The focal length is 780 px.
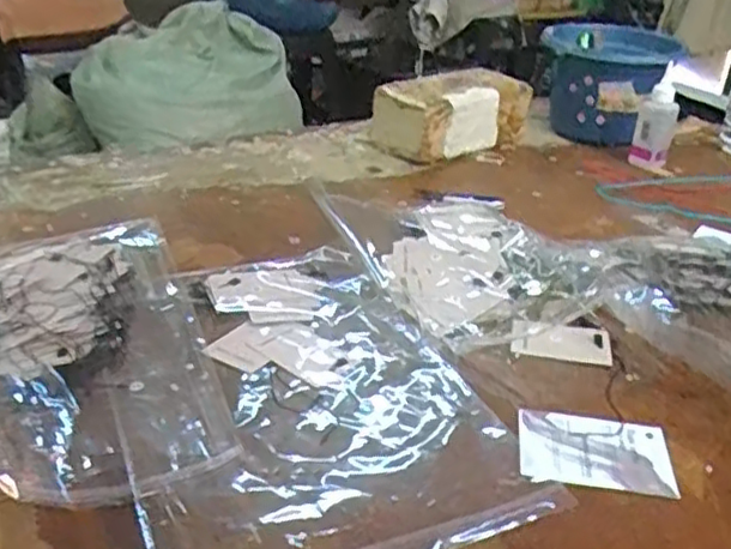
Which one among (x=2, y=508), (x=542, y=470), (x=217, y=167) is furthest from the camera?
(x=217, y=167)

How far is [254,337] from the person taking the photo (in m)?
0.63

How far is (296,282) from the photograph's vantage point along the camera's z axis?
69.7 centimetres

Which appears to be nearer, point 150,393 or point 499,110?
point 150,393

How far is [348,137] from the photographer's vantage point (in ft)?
3.40

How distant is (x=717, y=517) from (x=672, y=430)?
79 mm

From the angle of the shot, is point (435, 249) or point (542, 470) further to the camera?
point (435, 249)

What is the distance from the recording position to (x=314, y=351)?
61.7 centimetres

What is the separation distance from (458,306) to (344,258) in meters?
0.13

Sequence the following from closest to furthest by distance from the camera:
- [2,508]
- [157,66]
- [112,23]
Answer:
[2,508]
[157,66]
[112,23]

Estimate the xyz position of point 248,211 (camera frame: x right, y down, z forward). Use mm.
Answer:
(-123, -66, 816)

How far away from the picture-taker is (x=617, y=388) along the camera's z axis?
1.957 feet

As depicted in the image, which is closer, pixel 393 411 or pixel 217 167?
pixel 393 411

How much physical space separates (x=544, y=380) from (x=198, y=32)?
65.35 inches

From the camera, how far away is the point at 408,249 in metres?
0.74

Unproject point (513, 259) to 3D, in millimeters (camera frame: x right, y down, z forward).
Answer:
(135, -14, 710)

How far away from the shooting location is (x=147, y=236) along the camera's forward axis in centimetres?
72.1

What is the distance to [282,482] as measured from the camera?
1.601 ft

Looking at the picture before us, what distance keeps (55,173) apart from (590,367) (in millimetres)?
624

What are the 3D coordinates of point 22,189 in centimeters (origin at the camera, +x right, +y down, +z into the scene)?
(-36.8, -9.0, 83.0)

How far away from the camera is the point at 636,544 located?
0.46m

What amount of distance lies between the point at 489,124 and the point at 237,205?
14.21 inches

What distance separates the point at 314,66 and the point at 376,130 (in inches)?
78.25
